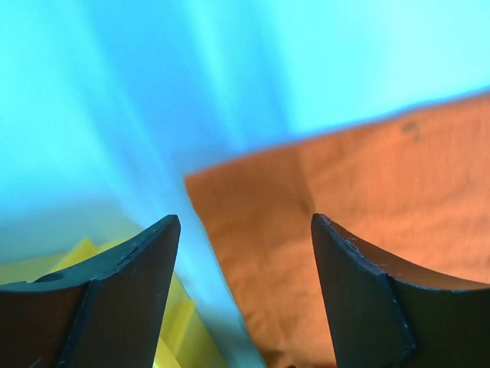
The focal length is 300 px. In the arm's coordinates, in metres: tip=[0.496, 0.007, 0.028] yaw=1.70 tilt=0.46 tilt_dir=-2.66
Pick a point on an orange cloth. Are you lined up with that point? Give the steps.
Orange cloth: pixel (402, 180)
Spot straight below the gripper: (247, 206)
Offset right in the picture ≈ 0.073 m
Offset up in the picture ≈ 0.020 m
Picture right, in the arm's axes = (cos(yaw), sin(yaw)) = (cos(1.70), sin(1.70)) = (-0.129, 0.992)
Picture up, in the arm's axes = (-sin(yaw), cos(yaw)) = (-0.992, -0.129)
Move = offset right × picture right + offset up × picture up = 0.073 × (-0.129, 0.992) + 0.020 × (-0.992, -0.129) = (-0.029, 0.070) m
New position = tip + move = (0.496, 0.007) + (-0.029, 0.070) = (0.467, 0.077) m
Distance to move = √((-0.029)² + 0.070²) = 0.076 m
Lined up (within 0.02 m)? 0.076 ≥ 0.02, so no
